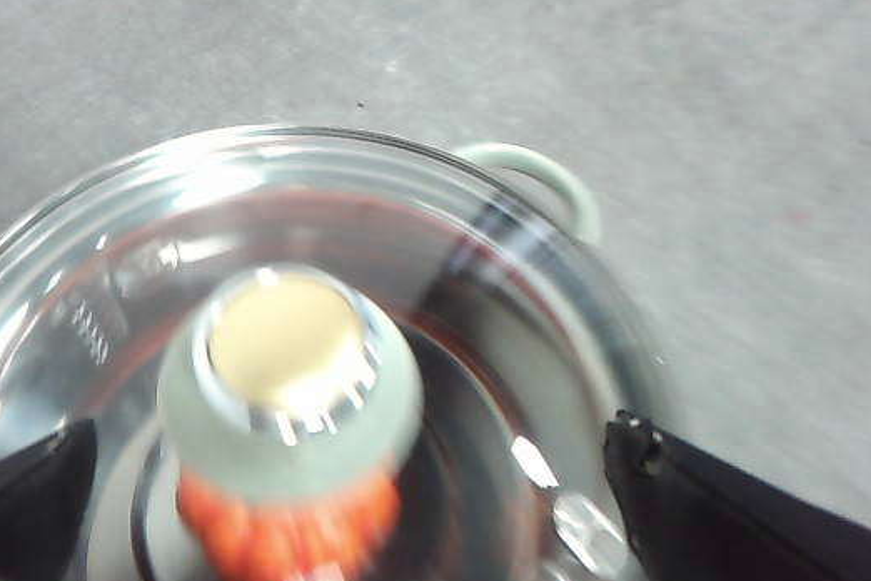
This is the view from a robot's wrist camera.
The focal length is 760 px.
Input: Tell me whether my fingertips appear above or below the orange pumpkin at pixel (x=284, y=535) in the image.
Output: Above.
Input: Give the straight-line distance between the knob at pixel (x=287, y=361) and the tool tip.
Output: 5.6 cm.
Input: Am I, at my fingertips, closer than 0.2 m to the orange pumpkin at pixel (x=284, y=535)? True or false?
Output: True.
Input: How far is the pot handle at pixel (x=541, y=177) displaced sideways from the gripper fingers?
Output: 7.5 cm to the right.
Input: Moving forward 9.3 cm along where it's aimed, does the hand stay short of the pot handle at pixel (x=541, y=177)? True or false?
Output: True.
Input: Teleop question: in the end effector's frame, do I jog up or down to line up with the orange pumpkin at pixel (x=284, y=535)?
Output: Down.
